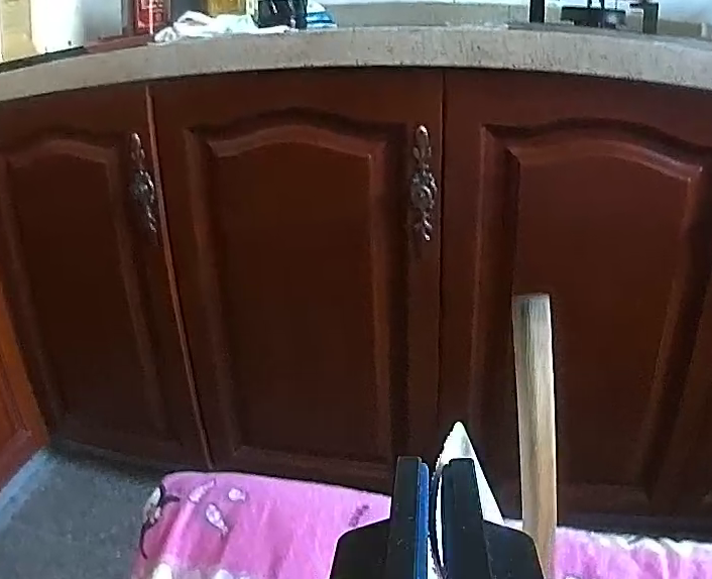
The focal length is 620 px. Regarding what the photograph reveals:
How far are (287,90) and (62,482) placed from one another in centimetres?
90.3

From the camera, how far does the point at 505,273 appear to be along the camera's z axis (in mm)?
786

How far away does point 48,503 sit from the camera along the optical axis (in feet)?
3.524

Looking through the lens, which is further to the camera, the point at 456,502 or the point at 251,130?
the point at 251,130

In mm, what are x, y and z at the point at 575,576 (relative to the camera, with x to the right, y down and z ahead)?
(103, 138, 263)

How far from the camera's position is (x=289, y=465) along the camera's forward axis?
1.017 m

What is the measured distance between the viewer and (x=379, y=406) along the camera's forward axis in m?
0.924

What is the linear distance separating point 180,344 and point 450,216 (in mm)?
476

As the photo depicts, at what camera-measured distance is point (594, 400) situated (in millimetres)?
827

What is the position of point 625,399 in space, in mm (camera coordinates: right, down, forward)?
(381, 155, 813)

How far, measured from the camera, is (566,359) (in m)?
0.812

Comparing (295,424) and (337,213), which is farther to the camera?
(295,424)

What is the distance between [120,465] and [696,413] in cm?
106.5

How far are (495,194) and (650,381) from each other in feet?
1.134

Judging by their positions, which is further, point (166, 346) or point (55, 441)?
point (55, 441)

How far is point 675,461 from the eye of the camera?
831 mm

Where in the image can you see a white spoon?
(457,447)

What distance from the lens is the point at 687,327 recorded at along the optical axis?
74.6 cm
